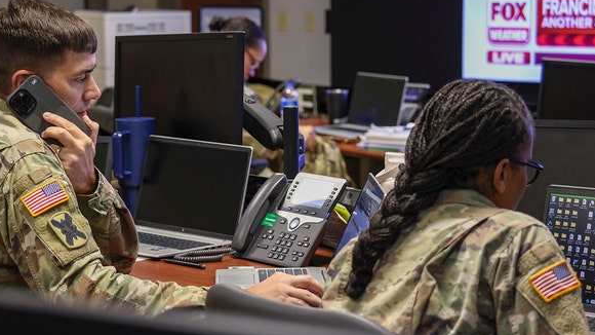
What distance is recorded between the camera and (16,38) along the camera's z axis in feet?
6.05

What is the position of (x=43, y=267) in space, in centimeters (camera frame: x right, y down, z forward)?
(-46, 18, 163)

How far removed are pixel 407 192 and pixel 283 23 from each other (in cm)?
578

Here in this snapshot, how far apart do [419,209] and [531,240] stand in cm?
20

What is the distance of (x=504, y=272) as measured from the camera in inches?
50.7

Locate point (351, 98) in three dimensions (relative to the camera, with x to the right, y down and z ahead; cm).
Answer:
(30, -39, 509)

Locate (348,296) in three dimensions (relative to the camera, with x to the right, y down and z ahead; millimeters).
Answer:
(81, 206, 1452)

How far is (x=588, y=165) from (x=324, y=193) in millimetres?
639

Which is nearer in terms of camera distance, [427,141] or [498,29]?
[427,141]

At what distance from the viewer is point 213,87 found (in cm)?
257

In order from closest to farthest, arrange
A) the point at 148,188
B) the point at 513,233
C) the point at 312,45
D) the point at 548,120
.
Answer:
the point at 513,233, the point at 548,120, the point at 148,188, the point at 312,45

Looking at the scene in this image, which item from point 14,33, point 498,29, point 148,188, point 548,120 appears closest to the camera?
point 14,33

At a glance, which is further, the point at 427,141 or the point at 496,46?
the point at 496,46

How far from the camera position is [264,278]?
2.08m

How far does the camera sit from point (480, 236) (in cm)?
132

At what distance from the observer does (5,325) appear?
283 mm

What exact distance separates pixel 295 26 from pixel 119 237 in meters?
5.23

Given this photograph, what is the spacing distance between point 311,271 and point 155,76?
921mm

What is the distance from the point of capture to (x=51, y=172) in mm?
1686

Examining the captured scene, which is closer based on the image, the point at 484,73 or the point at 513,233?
the point at 513,233

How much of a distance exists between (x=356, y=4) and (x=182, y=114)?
415 cm

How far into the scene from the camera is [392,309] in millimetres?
1376

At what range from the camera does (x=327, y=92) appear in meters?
5.10
